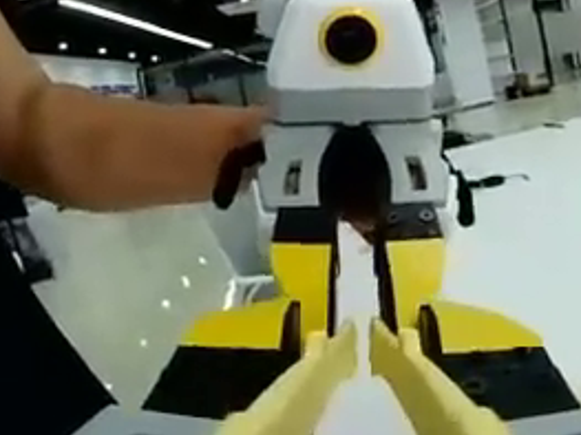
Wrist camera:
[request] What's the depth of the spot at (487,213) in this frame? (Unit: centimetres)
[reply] 104.6 cm
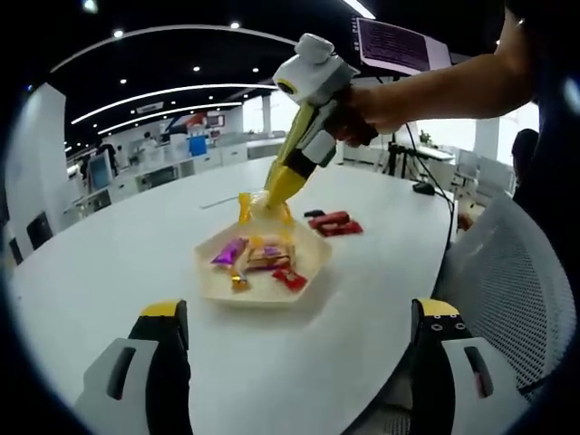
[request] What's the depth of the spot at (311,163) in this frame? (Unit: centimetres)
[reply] 18.8 cm
